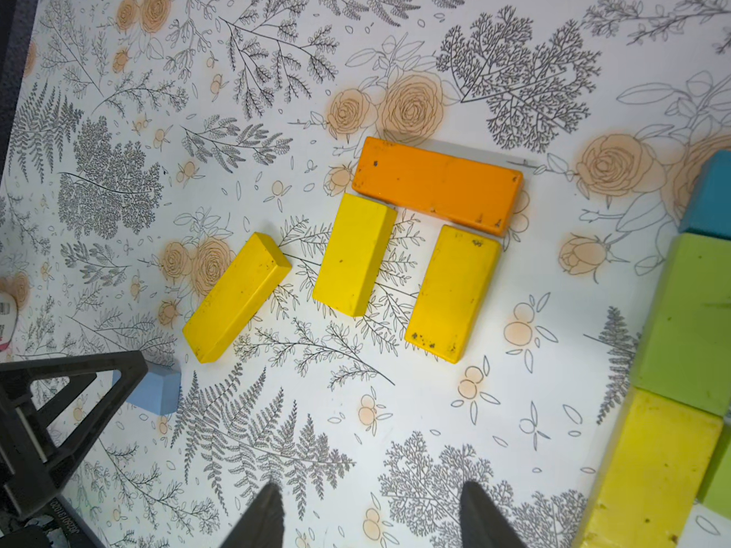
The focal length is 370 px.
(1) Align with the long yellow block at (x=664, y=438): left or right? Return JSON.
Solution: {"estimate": "right"}
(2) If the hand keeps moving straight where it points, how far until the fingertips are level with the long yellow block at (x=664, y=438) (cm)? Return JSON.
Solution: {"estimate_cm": 4.4}
